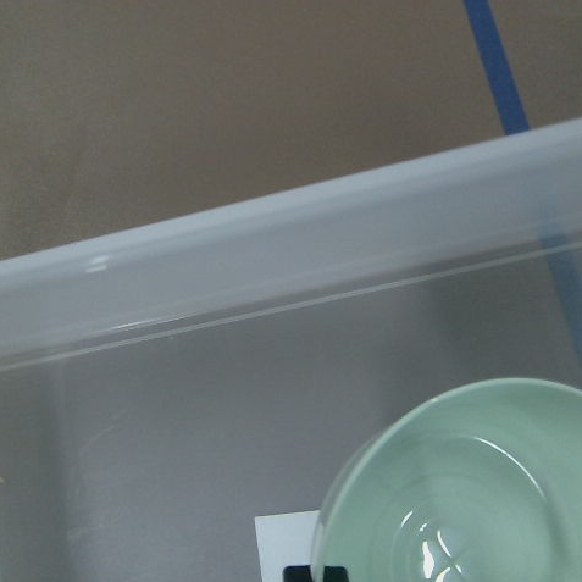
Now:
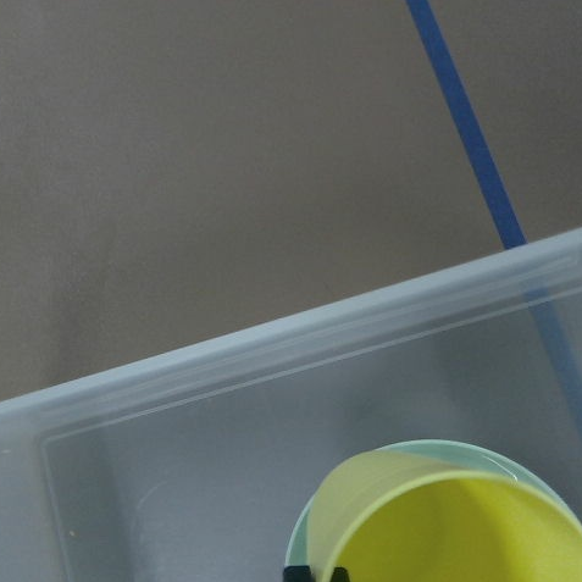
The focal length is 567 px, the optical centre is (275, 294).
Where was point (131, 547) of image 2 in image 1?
[67, 499]
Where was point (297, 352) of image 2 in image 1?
[277, 290]
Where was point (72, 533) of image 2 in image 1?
[2, 480]
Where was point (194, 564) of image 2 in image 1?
[137, 524]
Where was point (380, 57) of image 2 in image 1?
out of view
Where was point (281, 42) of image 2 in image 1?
out of view
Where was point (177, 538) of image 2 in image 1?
[121, 493]
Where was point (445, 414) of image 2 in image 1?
[441, 370]
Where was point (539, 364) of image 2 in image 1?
[553, 320]
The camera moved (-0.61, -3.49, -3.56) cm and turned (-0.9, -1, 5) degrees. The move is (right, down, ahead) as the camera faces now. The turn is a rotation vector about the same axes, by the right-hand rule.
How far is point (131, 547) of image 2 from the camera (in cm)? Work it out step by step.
In image 1: (67, 499)
Lens distortion: small
With the camera's turn undone = (67, 499) rotated by (0.9, 1, -5) degrees = (97, 504)
Disparity in y = 504 − 547 = -43 px
Pixels from centre = 504 − 294 = 210 px
Depth = (focal length × move down − pixels from centre × move ahead) ÷ disparity = (567 × (-3.49) − 210 × (-3.56)) ÷ (-43) = (-1978.83 − (-747.6)) ÷ (-43) = -1231.23 ÷ (-43) = 28.6 cm
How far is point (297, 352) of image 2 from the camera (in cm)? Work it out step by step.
In image 1: (277, 290)
Lens distortion: small
With the camera's turn undone = (277, 290) rotated by (0.9, 1, -5) degrees = (286, 281)
Disparity in y = 281 − 352 = -71 px
Pixels from centre = 281 − 294 = -13 px
Depth = (focal length × move down − pixels from centre × move ahead) ÷ disparity = (567 × (-3.49) − (-13) × (-3.56)) ÷ (-71) = (-1978.83 − 46.28) ÷ (-71) = -2025.11 ÷ (-71) = 28.5 cm
